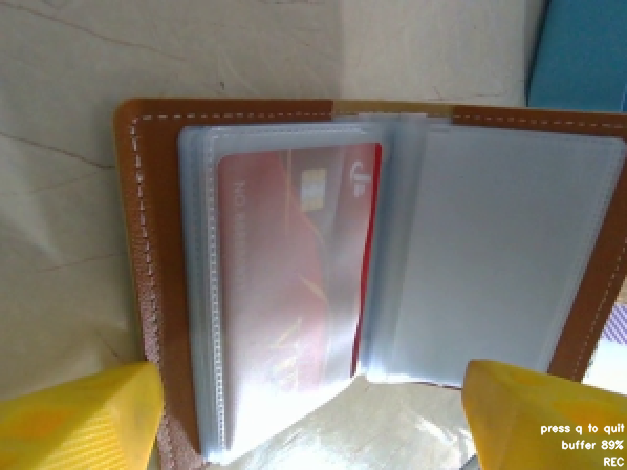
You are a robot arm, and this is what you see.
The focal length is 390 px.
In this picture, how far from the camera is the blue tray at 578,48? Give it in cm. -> 18.0
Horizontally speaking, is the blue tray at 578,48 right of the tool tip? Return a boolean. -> True
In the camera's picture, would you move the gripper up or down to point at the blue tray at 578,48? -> up
